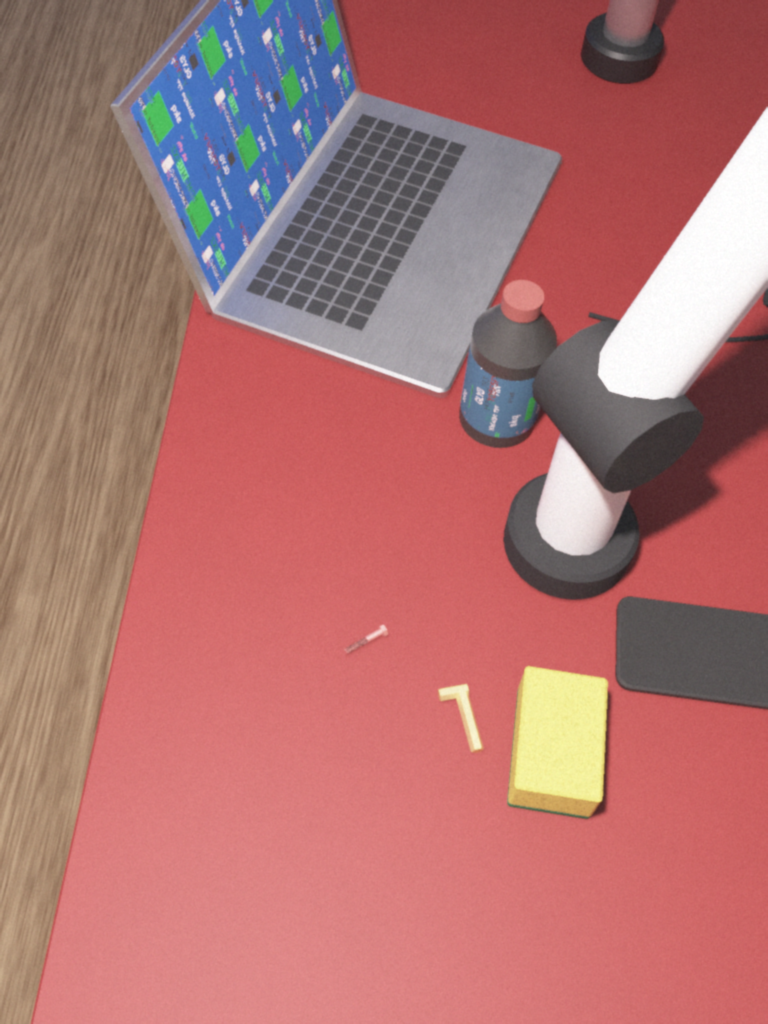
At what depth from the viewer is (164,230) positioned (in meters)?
2.090

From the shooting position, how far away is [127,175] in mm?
2164

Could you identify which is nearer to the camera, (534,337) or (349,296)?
(534,337)

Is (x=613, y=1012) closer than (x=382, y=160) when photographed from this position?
Yes

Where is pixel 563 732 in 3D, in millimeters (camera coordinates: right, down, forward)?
(120, 147, 750)

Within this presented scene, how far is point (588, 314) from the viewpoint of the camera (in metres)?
1.008

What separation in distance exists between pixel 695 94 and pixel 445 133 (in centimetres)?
28.4

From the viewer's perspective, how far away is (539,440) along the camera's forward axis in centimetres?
93.0

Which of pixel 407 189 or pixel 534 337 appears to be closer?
pixel 534 337

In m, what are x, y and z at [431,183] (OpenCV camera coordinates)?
(0.045, -0.313, 1.071)

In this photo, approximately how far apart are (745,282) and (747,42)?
0.750 m

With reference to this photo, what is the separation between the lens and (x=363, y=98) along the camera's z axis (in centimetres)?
113.5

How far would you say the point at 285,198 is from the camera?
104.7cm

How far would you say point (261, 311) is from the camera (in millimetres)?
976

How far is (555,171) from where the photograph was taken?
109.2 centimetres

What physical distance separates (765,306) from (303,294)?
42.0 cm

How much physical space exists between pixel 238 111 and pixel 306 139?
0.388ft

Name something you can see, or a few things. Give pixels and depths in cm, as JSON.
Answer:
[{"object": "sponge", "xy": [558, 743], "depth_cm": 74.6}, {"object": "bolt", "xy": [367, 639], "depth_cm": 81.9}]
